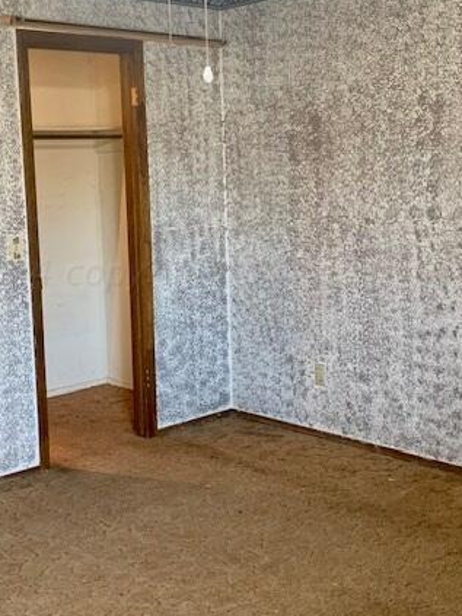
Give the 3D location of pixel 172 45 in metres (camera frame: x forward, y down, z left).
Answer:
(4.57, -1.43, 0.32)

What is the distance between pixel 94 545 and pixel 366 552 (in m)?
1.06

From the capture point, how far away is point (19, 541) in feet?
11.3

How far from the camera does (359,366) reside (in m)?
4.38

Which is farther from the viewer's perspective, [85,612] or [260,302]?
[260,302]

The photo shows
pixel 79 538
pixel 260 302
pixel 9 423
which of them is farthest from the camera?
pixel 260 302

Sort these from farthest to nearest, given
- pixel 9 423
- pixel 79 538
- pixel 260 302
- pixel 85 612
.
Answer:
pixel 260 302
pixel 9 423
pixel 79 538
pixel 85 612

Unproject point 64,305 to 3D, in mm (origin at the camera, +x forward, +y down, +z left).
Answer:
(5667, -20, 1111)

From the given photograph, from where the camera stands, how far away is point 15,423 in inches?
162

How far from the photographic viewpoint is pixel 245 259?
4.89 metres

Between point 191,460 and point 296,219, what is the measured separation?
1390mm

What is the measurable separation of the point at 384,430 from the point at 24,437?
5.86ft

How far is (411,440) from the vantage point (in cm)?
421

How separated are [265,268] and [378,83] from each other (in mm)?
1223

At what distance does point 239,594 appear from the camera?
9.68 ft

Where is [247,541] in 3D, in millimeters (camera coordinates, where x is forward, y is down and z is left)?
(3378, 913, -62)

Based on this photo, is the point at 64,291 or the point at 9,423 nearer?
the point at 9,423

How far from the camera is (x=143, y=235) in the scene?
14.9 feet

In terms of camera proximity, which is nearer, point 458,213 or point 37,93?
point 458,213

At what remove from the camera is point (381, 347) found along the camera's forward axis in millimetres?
4265

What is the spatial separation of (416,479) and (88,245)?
112 inches

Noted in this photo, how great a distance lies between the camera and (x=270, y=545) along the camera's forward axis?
10.9ft

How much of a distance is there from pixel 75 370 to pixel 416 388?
253 centimetres
